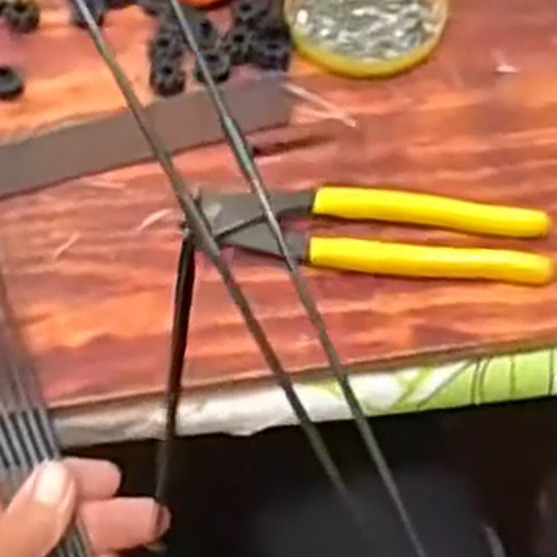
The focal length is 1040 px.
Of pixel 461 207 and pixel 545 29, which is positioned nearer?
pixel 461 207

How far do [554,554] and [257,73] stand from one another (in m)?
0.808

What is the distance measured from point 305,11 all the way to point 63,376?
0.813 feet

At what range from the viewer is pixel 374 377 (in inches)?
18.86

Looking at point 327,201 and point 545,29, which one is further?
point 545,29

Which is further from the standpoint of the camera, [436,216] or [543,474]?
[543,474]

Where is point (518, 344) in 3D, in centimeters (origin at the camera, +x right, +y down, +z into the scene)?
(10.6, 2.9, 47.2)

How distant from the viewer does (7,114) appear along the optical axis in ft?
1.738

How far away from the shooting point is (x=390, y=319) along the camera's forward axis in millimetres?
471

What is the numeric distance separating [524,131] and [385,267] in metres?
0.115

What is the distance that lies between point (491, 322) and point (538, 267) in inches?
1.37

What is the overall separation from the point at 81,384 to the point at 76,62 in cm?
19.7

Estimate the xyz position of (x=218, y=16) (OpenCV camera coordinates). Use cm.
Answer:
(-3.2, -14.0, 55.6)

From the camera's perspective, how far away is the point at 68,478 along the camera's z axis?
41.4cm

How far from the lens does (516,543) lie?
1195mm

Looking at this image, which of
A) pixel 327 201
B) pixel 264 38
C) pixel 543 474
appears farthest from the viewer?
pixel 543 474

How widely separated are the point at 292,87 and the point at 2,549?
278mm

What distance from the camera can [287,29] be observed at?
55.8cm

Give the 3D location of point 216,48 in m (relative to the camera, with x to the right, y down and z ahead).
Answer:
(-0.033, -0.121, 0.546)

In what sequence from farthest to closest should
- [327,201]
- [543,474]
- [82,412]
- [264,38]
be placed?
[543,474] → [264,38] → [327,201] → [82,412]

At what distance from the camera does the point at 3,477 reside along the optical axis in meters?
0.425

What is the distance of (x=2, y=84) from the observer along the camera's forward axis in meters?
0.535

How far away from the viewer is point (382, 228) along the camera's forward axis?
1.624 feet
